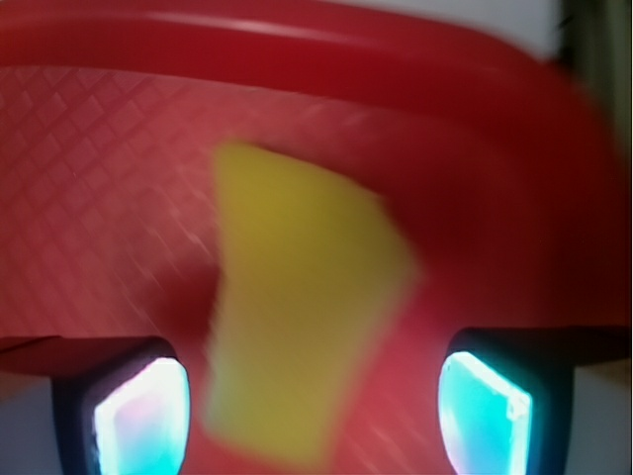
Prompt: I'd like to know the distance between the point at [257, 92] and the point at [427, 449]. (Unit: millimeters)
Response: Approximately 114 mm.

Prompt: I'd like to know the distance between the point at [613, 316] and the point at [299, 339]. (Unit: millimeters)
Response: Approximately 81 mm.

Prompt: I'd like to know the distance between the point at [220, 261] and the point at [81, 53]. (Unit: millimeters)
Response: Approximately 70 mm.

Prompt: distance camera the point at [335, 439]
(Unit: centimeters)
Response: Approximately 9.5 cm.

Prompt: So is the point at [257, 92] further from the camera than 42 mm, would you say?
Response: Yes.

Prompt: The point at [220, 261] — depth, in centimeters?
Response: Approximately 9.2 cm.

